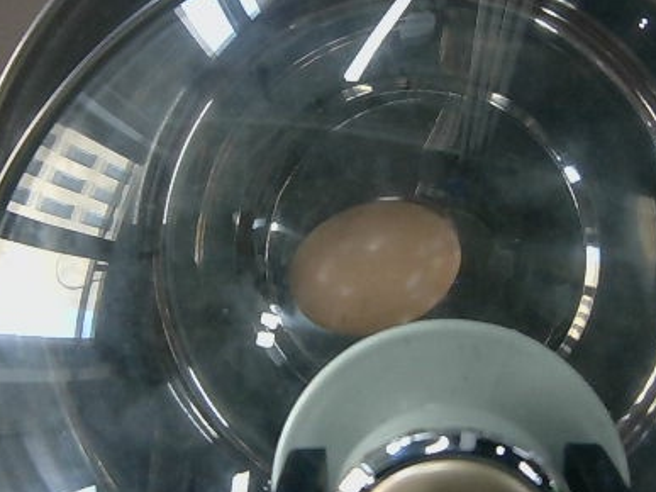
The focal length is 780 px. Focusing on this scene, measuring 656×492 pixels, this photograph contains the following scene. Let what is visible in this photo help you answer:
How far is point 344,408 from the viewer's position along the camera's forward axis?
154 millimetres

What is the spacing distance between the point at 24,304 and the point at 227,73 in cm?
8.0

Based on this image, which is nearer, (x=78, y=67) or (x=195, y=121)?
(x=78, y=67)

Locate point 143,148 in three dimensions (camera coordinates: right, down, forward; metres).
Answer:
(-0.050, -0.026, 0.214)

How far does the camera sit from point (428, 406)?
14.9 cm

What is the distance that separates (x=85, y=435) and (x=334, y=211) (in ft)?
0.311

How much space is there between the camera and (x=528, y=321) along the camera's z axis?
25.4 centimetres

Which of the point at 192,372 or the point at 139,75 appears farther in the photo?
the point at 192,372

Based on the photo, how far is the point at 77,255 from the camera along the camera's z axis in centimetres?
21.8

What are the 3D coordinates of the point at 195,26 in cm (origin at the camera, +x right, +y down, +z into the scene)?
(-3.3, -5.4, 19.4)

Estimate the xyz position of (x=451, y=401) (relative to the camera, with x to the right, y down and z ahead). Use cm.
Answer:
(2.3, 2.9, 14.9)

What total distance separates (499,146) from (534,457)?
123 mm

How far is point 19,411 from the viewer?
0.212 m

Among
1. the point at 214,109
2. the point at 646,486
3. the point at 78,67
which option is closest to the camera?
the point at 78,67

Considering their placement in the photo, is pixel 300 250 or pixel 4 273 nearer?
pixel 4 273

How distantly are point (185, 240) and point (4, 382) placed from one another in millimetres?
62

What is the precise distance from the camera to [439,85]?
0.743ft

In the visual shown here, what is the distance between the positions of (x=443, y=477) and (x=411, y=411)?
0.064 ft

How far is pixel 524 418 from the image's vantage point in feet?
0.486

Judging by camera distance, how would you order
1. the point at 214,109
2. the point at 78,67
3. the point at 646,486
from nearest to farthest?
the point at 78,67
the point at 214,109
the point at 646,486

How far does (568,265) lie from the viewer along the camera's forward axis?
0.812 ft

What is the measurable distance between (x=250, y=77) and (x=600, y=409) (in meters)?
0.125

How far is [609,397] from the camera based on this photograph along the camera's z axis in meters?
0.253
